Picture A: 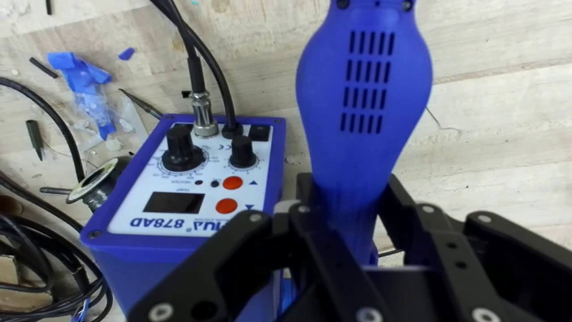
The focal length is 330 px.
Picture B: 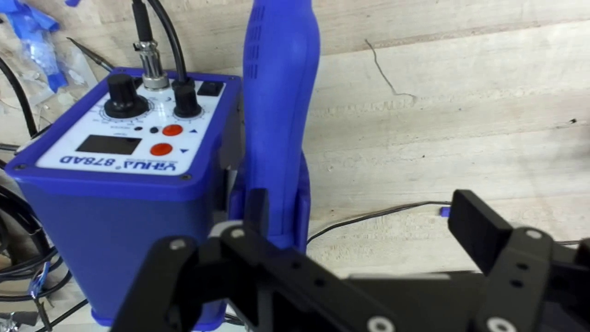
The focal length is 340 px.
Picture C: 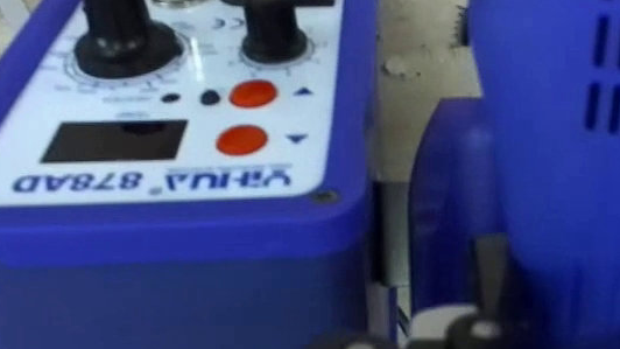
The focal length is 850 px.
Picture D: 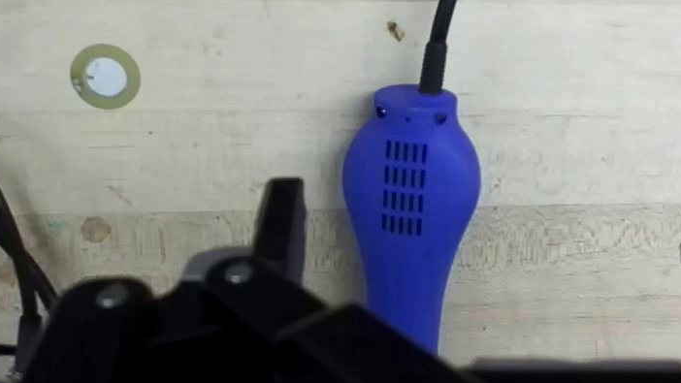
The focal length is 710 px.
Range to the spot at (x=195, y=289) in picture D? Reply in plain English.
The camera is separated from the spot at (x=195, y=289) in picture D by 119 mm.
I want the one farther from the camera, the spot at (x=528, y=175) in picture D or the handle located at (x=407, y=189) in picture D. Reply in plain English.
Measured from the camera, the farther of the spot at (x=528, y=175) in picture D and the handle located at (x=407, y=189) in picture D is the spot at (x=528, y=175) in picture D.
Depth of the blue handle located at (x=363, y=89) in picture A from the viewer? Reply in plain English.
The camera depth at the blue handle located at (x=363, y=89) in picture A is 124 mm.
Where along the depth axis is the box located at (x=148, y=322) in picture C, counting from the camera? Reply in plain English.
Looking through the camera, the box located at (x=148, y=322) in picture C is about 201 mm away.
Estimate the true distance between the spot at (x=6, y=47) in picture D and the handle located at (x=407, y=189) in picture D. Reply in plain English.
The handle located at (x=407, y=189) in picture D lies at a distance from the spot at (x=6, y=47) in picture D of about 166 mm.
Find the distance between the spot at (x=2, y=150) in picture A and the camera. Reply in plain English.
The camera's distance to the spot at (x=2, y=150) in picture A comes out to 303 mm.
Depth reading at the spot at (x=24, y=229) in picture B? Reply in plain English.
The range from the camera to the spot at (x=24, y=229) in picture B is 385 mm.
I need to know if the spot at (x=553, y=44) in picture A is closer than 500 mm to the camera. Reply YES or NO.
YES
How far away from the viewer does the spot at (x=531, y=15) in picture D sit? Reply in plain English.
The spot at (x=531, y=15) in picture D is at a depth of 289 mm.
